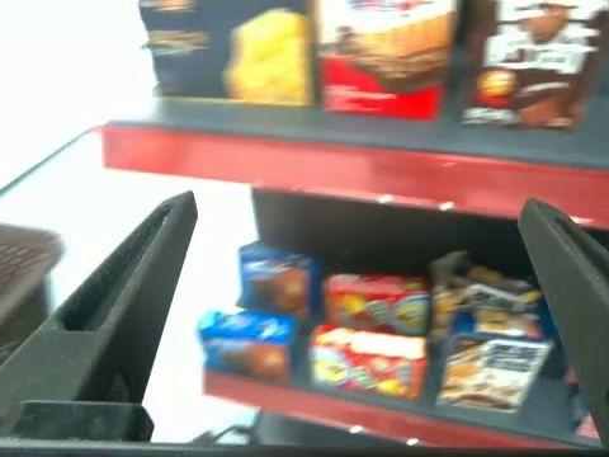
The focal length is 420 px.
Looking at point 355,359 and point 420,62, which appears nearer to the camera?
point 420,62

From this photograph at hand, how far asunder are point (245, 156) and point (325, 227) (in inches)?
12.38

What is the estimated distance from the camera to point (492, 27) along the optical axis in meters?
0.30

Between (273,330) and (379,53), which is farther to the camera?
(273,330)

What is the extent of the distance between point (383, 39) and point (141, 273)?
30.6 cm

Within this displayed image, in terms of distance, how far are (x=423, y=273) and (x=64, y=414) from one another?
0.60m

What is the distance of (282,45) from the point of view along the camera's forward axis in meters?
0.35

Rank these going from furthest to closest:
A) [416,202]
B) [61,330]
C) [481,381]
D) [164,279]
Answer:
[481,381] → [416,202] → [164,279] → [61,330]

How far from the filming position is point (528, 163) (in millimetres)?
308

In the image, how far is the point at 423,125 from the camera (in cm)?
35.4

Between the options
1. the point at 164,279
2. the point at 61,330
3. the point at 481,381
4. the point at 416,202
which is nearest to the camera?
the point at 61,330

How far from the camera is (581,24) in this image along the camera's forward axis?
28.8 cm

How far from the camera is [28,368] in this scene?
0.07 m

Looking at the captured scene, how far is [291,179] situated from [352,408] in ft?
1.23

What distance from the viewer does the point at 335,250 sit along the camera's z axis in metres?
0.66

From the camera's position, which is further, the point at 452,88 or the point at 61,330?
the point at 452,88

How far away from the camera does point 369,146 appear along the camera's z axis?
1.094 feet

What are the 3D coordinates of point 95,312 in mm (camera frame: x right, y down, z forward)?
(-43, 17, 87)

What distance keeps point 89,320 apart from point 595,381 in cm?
10.6

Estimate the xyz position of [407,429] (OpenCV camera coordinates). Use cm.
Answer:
(13.7, 26.7, 54.1)

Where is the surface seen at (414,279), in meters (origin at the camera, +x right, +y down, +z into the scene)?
(0.162, 0.076, 0.607)

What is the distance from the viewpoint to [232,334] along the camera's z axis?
58.9 cm

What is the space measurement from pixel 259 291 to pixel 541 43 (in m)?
0.52
